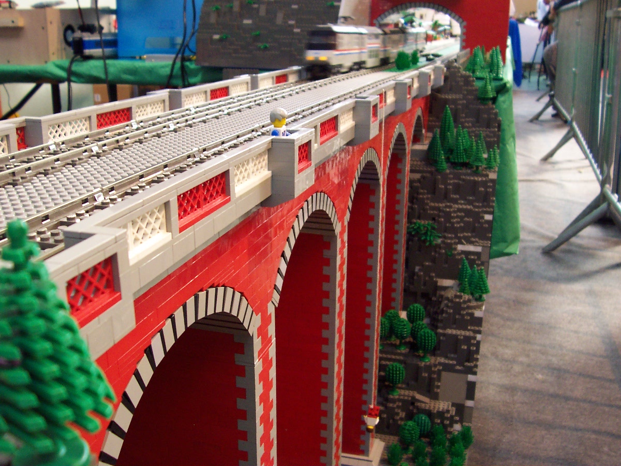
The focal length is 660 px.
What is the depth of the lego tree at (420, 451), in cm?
109.0
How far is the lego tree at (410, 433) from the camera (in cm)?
106.0
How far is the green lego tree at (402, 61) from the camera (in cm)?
156.0
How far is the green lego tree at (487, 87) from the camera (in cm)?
140.0
